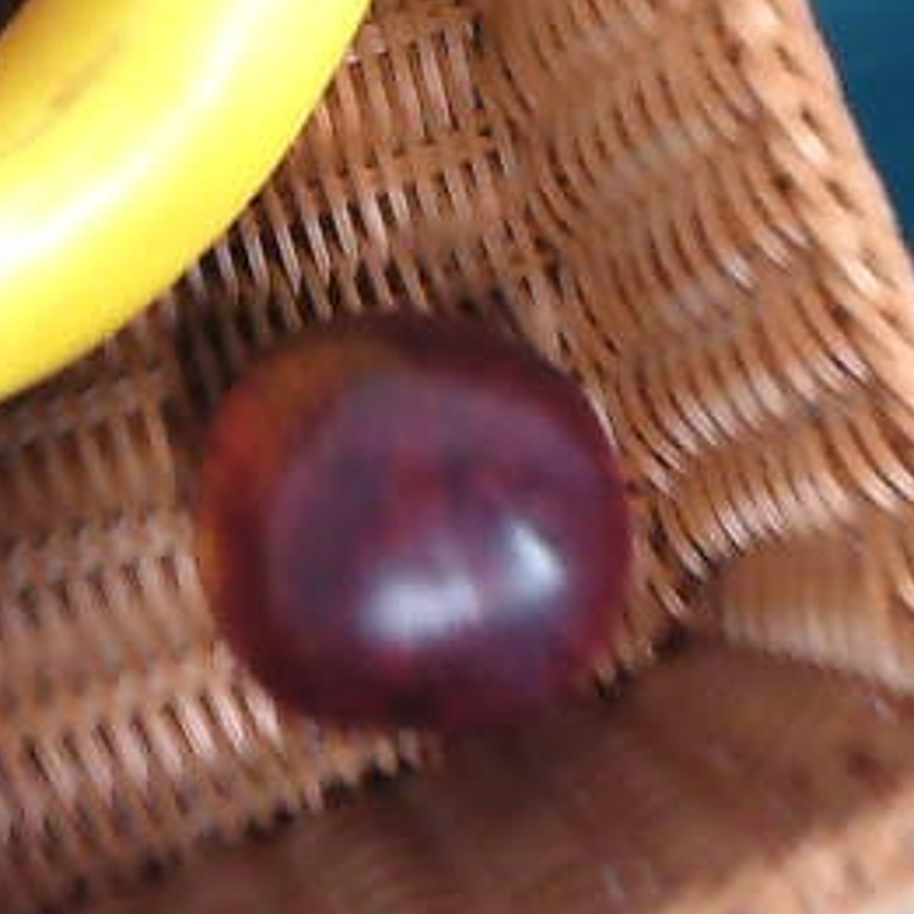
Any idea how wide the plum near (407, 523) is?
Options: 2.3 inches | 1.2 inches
2.3 inches
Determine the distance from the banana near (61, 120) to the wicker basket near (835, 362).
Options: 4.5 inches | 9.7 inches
4.5 inches
